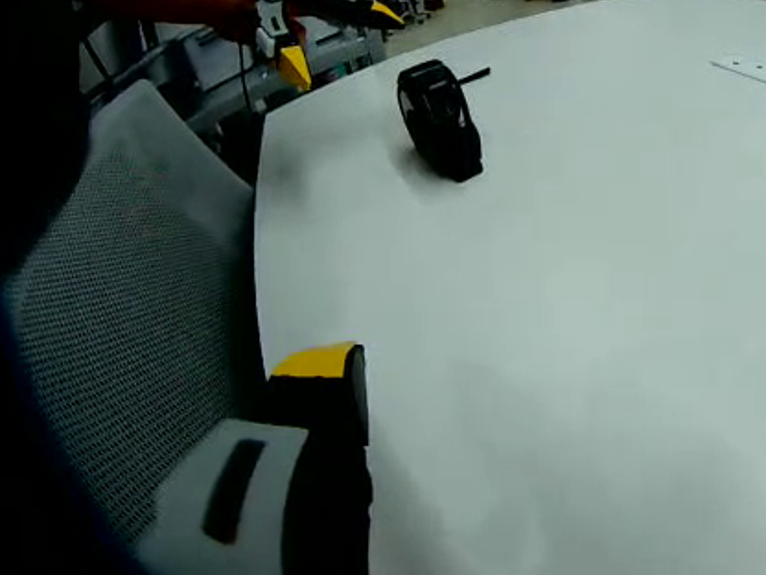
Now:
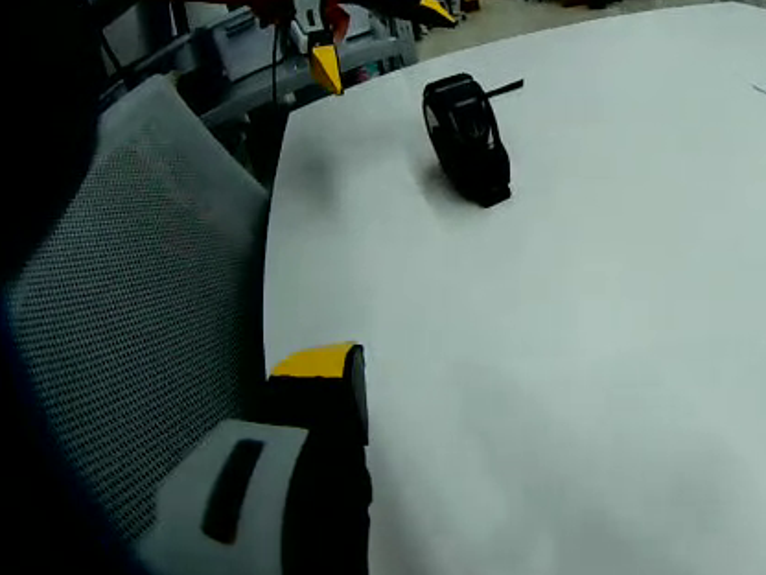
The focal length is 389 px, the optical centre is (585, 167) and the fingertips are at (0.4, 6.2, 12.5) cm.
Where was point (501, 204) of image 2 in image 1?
[476, 180]
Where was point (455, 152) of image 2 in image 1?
[429, 132]
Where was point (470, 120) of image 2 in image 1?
[442, 102]
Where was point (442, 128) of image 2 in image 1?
[416, 110]
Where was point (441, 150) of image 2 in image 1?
[415, 132]
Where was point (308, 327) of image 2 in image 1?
[299, 322]
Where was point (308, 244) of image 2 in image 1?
[295, 237]
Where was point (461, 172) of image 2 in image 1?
[435, 151]
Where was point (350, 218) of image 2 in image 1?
[333, 204]
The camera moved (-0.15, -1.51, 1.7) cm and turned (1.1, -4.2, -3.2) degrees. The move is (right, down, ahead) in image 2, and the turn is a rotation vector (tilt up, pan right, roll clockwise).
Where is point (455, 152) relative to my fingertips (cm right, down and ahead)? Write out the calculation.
Same point in image 1: (429, 132)
Lens distortion: too large to triangulate
Depth ~ 28.3 cm
Right of the camera ~ -9.8 cm
Down from the camera ~ -1.1 cm
Offset = (right, down, depth) - fingertips = (-9.8, -1.1, 28.3) - (0.4, 6.2, 12.5) = (-10.2, -7.3, 15.8) cm
Is that point where the fingertips would close? no
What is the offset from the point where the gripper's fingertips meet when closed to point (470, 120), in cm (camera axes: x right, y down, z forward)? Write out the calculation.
Same point in image 1: (442, 102)
Lens distortion: too large to triangulate
Depth ~ 27.6 cm
Right of the camera ~ -8.4 cm
Down from the camera ~ -3.4 cm
Offset = (right, down, depth) - fingertips = (-8.4, -3.4, 27.6) - (0.4, 6.2, 12.5) = (-8.8, -9.6, 15.1) cm
Is that point where the fingertips would close? no
